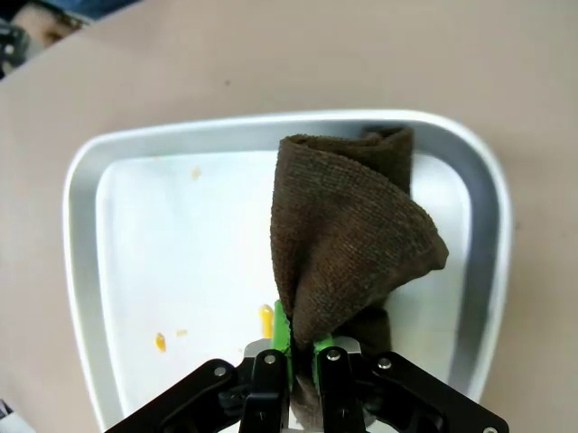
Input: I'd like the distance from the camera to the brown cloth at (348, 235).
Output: roughly 10.8 cm
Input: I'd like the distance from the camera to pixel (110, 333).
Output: roughly 24.7 cm
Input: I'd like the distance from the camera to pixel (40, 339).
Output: roughly 30.4 cm
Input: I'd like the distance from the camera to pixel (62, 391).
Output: roughly 30.3 cm
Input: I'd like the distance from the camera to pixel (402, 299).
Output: roughly 17.6 cm
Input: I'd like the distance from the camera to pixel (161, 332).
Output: roughly 22.9 cm
